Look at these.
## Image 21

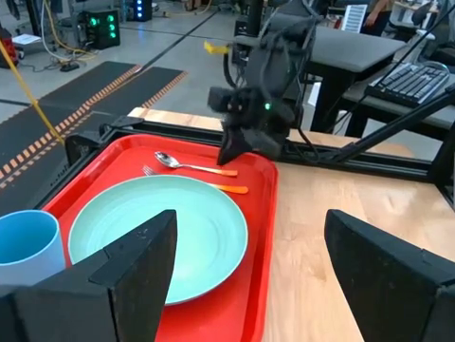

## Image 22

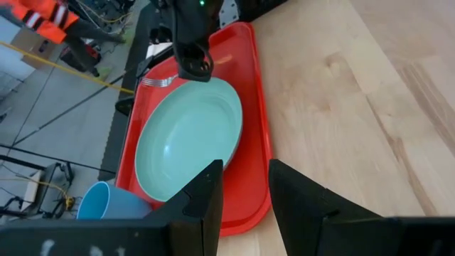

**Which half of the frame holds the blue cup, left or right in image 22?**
Left.

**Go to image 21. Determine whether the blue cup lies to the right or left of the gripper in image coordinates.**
Left.

